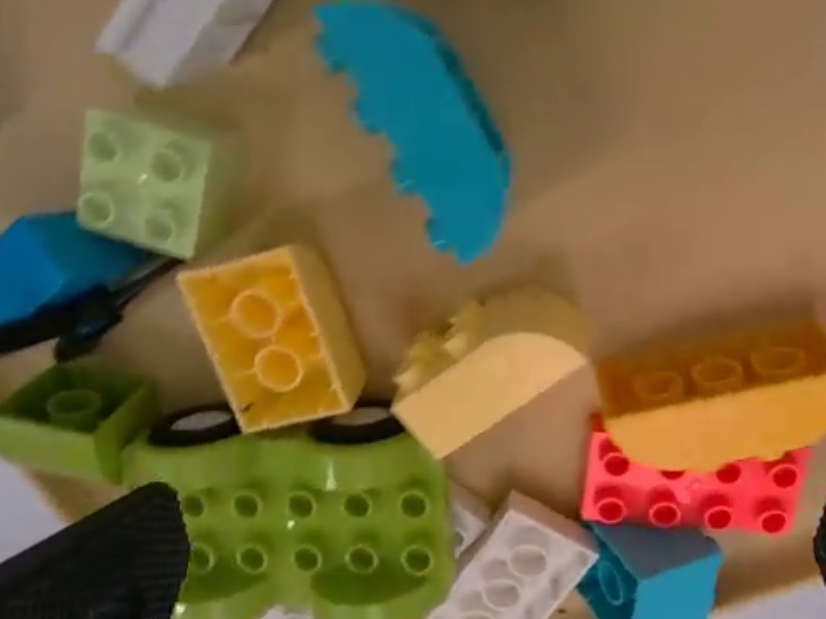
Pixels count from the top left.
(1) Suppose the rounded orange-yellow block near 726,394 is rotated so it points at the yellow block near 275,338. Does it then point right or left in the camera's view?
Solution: left
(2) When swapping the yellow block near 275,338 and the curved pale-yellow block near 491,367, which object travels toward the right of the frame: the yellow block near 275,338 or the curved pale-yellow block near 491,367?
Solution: the yellow block
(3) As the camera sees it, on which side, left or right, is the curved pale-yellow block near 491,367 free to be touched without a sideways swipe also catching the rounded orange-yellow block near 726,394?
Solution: left
